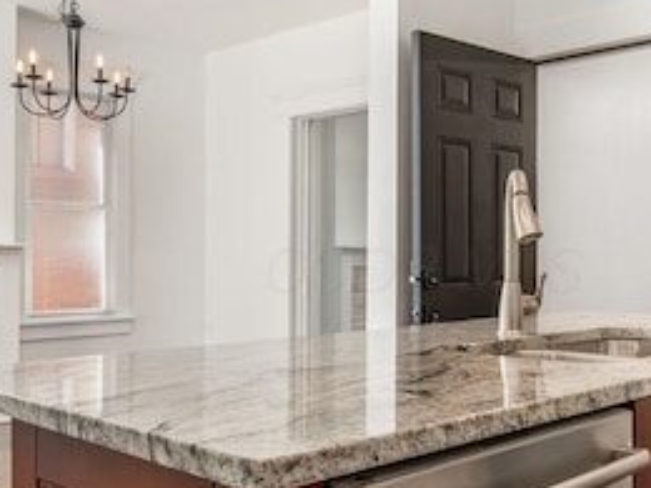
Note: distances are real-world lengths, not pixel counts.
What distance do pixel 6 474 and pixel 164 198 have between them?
292 centimetres

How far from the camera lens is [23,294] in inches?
243

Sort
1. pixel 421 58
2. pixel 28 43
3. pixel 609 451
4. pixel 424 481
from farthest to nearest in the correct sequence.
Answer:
pixel 28 43 → pixel 421 58 → pixel 609 451 → pixel 424 481

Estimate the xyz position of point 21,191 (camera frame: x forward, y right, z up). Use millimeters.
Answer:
(6076, -1968, 338)

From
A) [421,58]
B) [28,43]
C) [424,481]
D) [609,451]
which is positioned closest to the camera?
[424,481]

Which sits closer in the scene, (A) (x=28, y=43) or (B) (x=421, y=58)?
(B) (x=421, y=58)

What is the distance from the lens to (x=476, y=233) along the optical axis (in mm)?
3698

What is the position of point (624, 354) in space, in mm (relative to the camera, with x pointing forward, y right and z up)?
(2212, 776, -286)

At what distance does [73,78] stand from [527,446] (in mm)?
4352

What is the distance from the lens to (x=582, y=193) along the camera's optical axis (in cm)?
403

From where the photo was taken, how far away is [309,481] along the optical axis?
865 millimetres

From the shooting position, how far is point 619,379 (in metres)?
1.32

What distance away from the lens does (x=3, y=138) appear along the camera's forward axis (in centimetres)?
587

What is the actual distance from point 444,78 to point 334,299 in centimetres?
324

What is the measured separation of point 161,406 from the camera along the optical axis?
112cm

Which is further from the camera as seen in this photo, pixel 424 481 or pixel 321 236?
pixel 321 236

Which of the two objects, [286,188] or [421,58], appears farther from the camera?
[286,188]

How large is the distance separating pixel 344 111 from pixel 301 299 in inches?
54.8

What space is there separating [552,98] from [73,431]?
3429 mm

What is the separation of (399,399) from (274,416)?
200 mm

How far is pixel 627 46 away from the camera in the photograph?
373cm

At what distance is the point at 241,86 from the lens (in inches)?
270

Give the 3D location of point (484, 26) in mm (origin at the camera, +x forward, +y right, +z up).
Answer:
(3933, 719, 973)
